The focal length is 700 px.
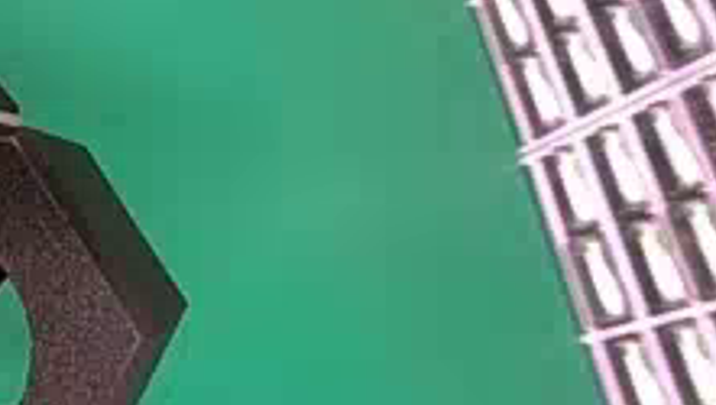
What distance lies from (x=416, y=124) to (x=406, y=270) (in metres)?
0.128

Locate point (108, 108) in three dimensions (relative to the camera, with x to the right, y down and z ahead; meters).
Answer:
(-0.125, -0.047, 0.339)

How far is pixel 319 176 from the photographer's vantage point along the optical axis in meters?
0.435

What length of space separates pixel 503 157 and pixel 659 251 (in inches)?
5.63

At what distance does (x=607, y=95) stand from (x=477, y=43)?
0.437ft

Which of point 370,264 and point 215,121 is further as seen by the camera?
point 370,264

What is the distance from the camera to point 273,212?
39.6cm

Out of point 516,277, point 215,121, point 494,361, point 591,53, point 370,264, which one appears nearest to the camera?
point 215,121

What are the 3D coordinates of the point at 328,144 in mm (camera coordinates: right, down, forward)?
(-20, -38, 454)

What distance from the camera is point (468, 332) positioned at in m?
0.487

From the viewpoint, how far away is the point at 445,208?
524 millimetres

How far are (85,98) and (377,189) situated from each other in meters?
0.207

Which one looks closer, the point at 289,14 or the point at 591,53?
the point at 289,14

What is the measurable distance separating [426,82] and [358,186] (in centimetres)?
15.2

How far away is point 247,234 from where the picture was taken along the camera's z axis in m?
0.375

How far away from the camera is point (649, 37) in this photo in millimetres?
567

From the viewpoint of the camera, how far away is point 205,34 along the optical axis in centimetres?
40.7

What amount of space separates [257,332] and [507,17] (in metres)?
0.426

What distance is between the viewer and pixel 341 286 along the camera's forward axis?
0.415 m

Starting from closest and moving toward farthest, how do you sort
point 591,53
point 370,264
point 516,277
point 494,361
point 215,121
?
point 215,121, point 370,264, point 494,361, point 516,277, point 591,53

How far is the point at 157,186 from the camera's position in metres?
0.344

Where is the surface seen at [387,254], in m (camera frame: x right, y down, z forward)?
(0.018, 0.033, 0.455)
